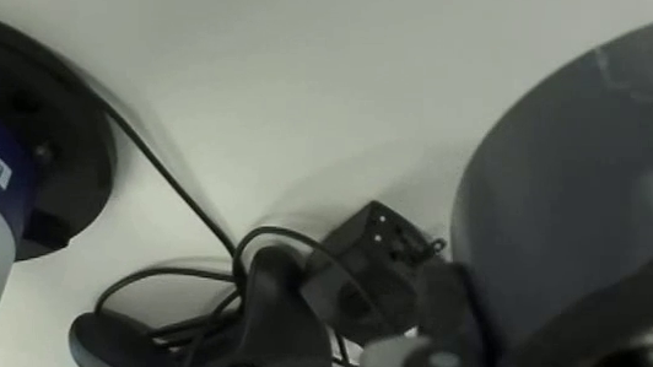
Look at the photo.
The estimated depth of pixel column 479, row 312 from the camera is 14.2 cm.
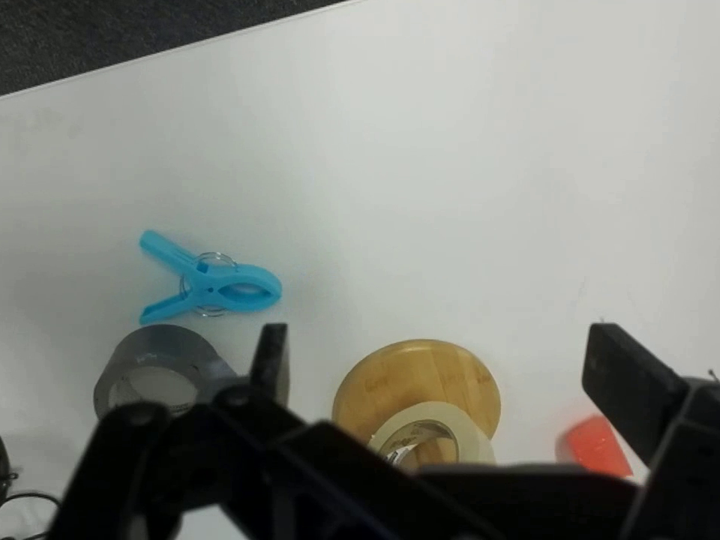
The estimated depth of the tabletop located at column 521, row 187 from the camera is 47.7 cm.
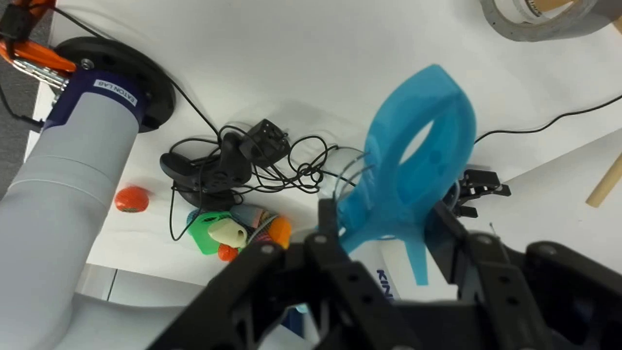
The estimated depth of the peg located at column 403, row 187 from the camera is 15.4 cm.
